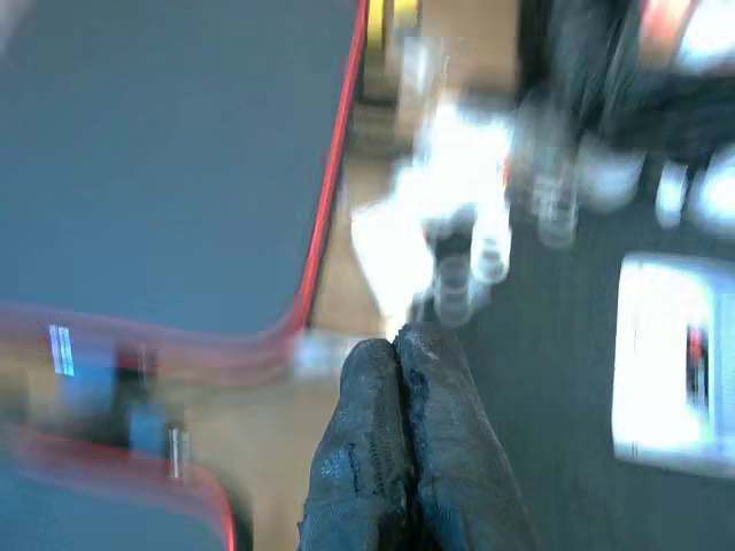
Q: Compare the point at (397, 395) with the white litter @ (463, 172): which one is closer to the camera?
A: the point at (397, 395)
